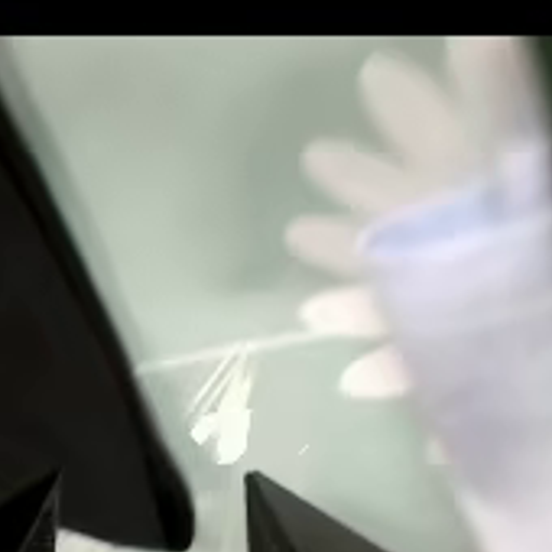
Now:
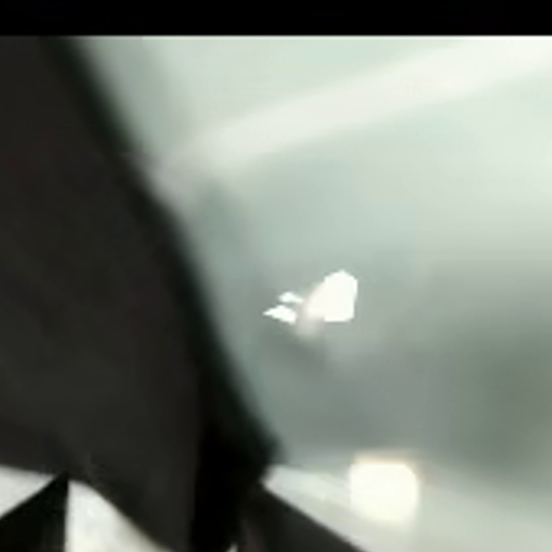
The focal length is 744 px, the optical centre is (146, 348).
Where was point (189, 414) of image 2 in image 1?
[149, 487]
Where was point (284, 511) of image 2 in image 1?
on the gripper
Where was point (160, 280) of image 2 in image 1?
[135, 401]
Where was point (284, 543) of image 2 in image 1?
on the gripper
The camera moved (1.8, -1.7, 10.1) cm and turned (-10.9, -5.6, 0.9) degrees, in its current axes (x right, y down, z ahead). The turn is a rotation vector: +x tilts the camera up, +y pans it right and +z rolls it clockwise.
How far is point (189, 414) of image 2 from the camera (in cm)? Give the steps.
Same point in image 1: (149, 487)
Lens distortion: small
Without the rotation = (149, 487) rotated by (10.9, 5.6, -0.9) degrees = (223, 343)
Shift in y = 343 - 414 = -71 px
Pixels from centre = 343 - 348 = -5 px
Depth = (focal length * move down - pixels from centre * move ahead) / shift = (744 * (-1.7) - (-5) * 10.1) / (-71) = (-1264.8 - (-50.5)) / (-71) = -1214.3 / (-71) = 17.1 cm
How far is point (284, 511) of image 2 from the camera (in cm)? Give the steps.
Same point in image 1: it moves with the camera, so can't triangulate
Depth by eye ~ 16.4 cm
